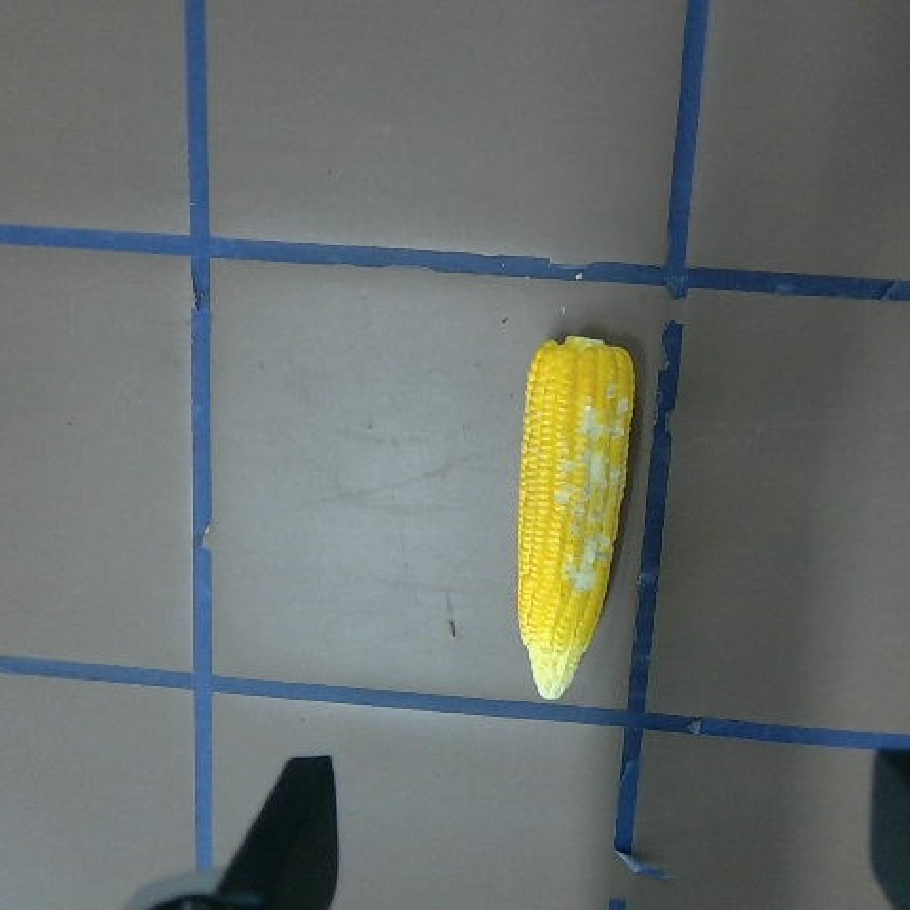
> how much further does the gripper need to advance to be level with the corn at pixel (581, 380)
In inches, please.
around 10.0in
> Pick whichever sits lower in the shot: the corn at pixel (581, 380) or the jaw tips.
the jaw tips
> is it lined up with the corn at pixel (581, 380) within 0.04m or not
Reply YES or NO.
NO
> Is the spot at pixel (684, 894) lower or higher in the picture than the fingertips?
lower
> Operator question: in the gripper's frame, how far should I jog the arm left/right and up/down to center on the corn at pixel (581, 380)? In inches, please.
right by 0.5in, then up by 2.6in
